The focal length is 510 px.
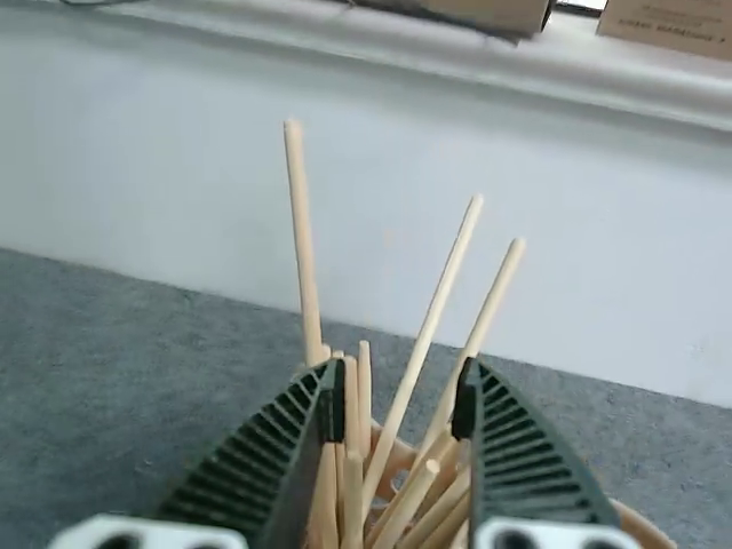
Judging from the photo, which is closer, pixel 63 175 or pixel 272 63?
pixel 272 63

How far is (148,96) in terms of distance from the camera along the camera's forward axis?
413 mm

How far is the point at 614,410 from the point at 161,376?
37.8 centimetres

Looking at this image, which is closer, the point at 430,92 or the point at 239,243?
the point at 430,92

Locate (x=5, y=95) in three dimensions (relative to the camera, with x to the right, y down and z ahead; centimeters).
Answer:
(-31.9, -15.3, 43.6)

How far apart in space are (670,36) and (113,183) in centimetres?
45.7

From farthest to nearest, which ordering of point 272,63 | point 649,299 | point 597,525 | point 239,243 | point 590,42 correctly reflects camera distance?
point 239,243 > point 649,299 > point 272,63 > point 590,42 > point 597,525

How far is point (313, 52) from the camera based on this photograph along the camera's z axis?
36.7 centimetres

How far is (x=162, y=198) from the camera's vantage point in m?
0.466

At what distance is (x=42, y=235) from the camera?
0.513 metres

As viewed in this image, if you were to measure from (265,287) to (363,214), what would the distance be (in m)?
0.131

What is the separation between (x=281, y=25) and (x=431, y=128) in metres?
0.125

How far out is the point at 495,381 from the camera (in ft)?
0.388

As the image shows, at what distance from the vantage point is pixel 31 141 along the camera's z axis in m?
0.457

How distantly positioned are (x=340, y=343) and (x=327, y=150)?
171mm

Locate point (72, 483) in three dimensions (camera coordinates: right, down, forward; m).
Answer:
(-0.195, 0.132, 0.327)

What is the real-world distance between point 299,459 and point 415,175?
0.335 meters

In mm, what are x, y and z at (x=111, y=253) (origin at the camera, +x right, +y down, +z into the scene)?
(-264, -21, 508)

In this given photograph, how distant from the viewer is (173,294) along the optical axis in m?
0.490

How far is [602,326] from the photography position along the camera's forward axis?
449 mm

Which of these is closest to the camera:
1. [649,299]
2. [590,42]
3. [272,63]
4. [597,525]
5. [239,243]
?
[597,525]

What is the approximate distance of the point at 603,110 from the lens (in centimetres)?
34.9

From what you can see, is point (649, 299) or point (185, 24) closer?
point (185, 24)
